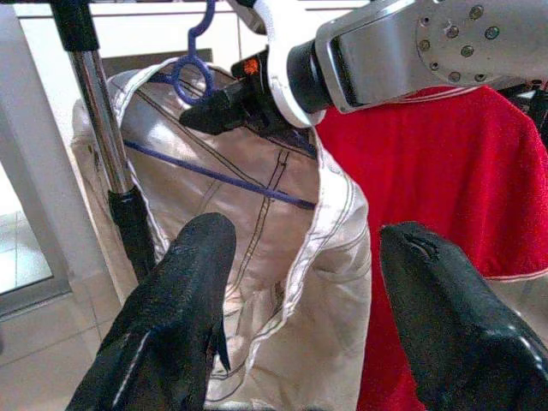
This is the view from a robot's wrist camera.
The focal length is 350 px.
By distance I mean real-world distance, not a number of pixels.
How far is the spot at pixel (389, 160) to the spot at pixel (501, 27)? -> 304 mm
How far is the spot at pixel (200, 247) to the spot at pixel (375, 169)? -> 419 mm
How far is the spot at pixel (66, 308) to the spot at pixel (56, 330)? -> 70 mm
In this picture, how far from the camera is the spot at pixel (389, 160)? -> 459 mm
